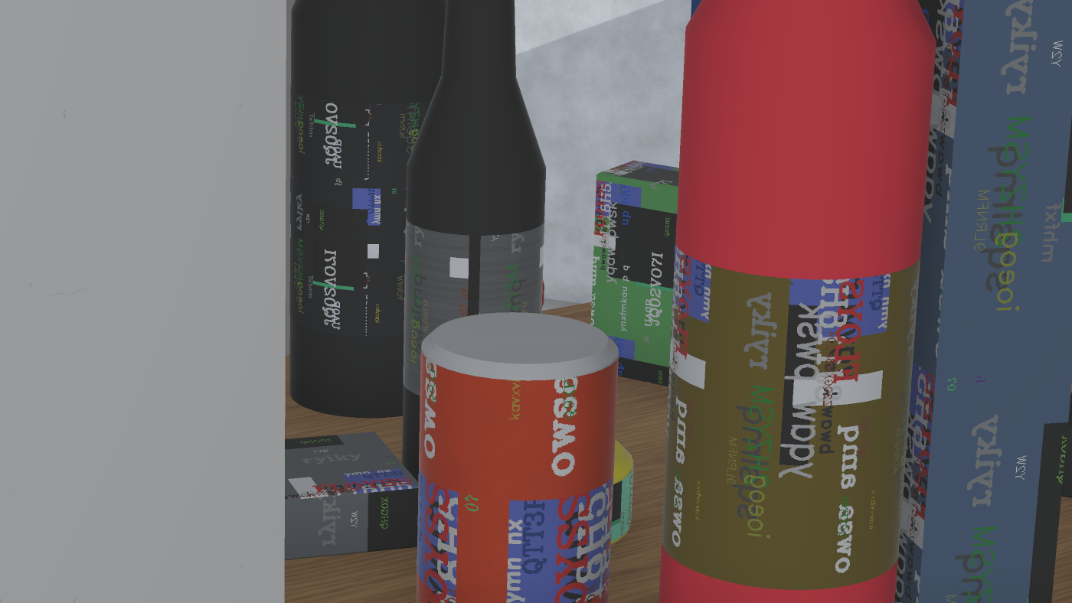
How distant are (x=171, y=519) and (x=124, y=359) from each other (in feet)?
0.167

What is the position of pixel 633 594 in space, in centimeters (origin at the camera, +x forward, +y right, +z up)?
(101.6, 3.8, -11.5)

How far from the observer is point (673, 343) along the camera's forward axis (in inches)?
36.78

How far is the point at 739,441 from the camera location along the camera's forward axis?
35.86 inches

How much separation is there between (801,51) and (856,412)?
5.17 inches

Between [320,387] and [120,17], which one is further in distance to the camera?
[320,387]

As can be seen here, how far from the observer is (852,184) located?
88.2 centimetres

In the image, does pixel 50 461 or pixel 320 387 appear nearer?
pixel 50 461

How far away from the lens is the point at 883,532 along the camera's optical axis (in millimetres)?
932

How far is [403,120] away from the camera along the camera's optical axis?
3.859 feet

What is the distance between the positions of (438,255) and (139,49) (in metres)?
0.439

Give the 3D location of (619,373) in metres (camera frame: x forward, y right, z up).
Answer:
(1.284, 0.041, -0.036)

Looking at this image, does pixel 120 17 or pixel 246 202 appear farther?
pixel 246 202

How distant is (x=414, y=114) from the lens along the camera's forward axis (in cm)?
117.8

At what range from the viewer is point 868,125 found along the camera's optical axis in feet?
2.879

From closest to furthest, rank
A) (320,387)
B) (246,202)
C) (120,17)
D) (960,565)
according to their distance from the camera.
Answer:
1. (120,17)
2. (246,202)
3. (960,565)
4. (320,387)

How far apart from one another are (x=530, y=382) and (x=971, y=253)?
0.164m

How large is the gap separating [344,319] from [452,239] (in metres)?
0.126

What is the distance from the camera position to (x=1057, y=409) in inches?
37.11

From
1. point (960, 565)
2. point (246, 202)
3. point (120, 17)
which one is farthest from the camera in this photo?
point (960, 565)

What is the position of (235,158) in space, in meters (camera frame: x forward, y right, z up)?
(0.694, -0.081, 0.039)

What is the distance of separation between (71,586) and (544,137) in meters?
3.060

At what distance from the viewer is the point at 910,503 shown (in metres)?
0.953
